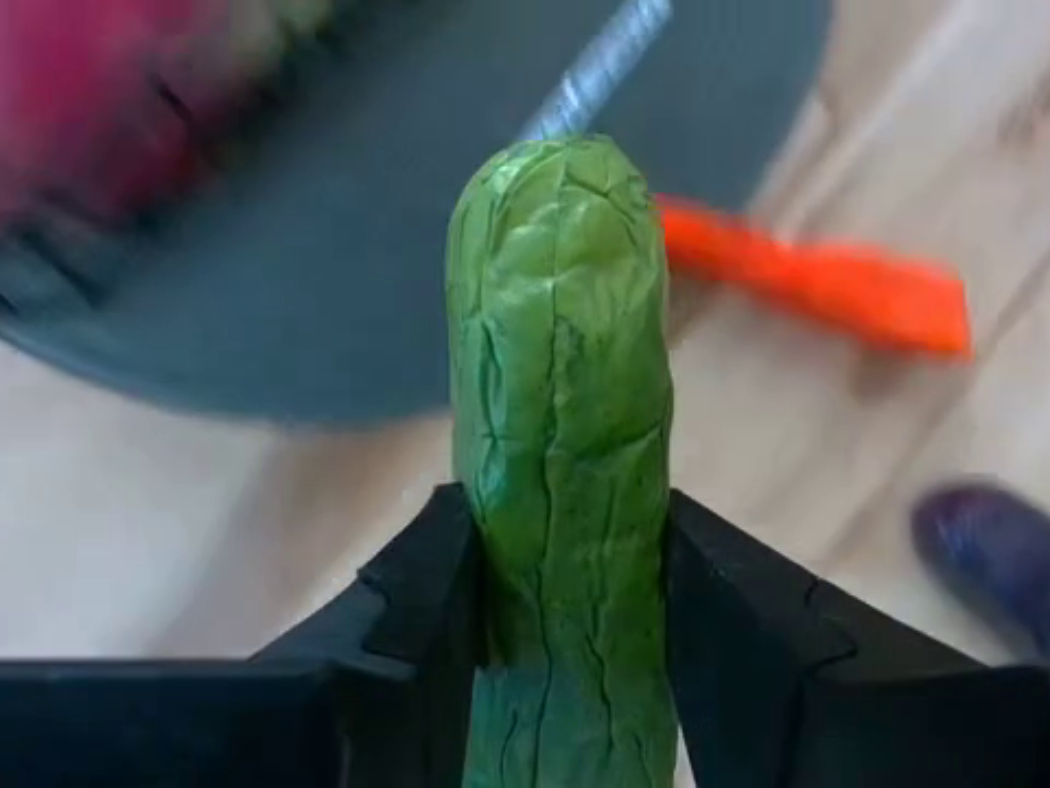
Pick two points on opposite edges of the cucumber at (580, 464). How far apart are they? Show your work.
Real size ≈ 2.8 cm
Opposite edges: (453, 469), (665, 461)
Size in the image = sqrt((665 - 453)^2 + (469 - 461)^2) = 212 px
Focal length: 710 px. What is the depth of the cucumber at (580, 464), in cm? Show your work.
Distance = focal length * real size / size in the image = 710 * 2.8 / 212 = 9.4 cm
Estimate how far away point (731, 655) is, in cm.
7.7
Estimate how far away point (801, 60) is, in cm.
25.4
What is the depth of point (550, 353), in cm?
8.7
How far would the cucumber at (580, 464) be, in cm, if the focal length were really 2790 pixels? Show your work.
Distance = focal length * real size / size in the image = 2790 * 2.8 / 212 = 36.8 cm
